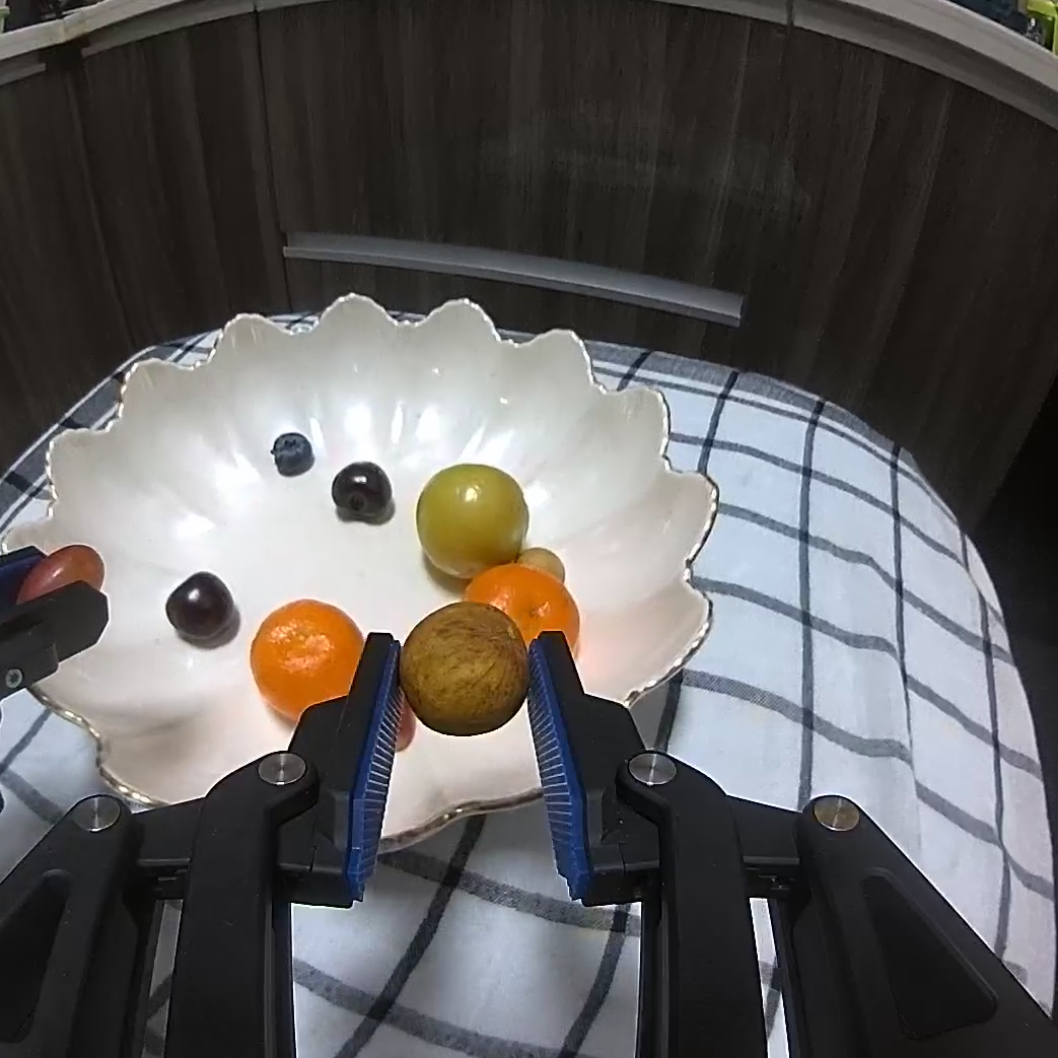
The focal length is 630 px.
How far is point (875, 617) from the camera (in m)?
0.248
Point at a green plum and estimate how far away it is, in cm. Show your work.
Position in the image: (474, 508)
Edges: (419, 535), (525, 500)
Apparent size = √((525 - 419)² + (535 - 500)²) = 112 px
Real size ≈ 4.6 cm
Distance = focal length × real size / apparent size = 630 × 4.6 / 112 = 25.9 cm
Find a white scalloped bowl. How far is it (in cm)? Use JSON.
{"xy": [175, 490], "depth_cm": 29.7}
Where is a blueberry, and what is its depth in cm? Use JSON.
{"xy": [361, 490], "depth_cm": 29.1}
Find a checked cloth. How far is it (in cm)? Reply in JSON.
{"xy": [851, 663], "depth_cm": 23.3}
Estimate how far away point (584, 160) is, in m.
0.592
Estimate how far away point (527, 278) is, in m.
0.699
